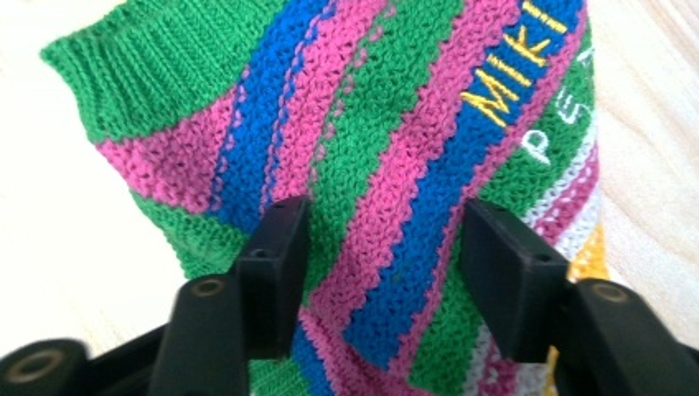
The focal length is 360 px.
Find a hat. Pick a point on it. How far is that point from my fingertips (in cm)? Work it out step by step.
Where the fingertips would meet: pixel (377, 218), depth ≈ 11.2 cm
Hat: pixel (371, 124), depth ≈ 9.5 cm
Forward = object depth − fingertip depth = 9.5 − 11.2 = -1.7 cm
Right of the fingertips ≈ -0.3 cm
Down from the fingertips ≈ -2.6 cm
Straight-line distance = √(forward² + right² + down²) = √((-1.7)² + (-0.3)² + (-2.6)²) = 3.1 cm
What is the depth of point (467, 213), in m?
0.090
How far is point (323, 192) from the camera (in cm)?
9.4
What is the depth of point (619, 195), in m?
0.112
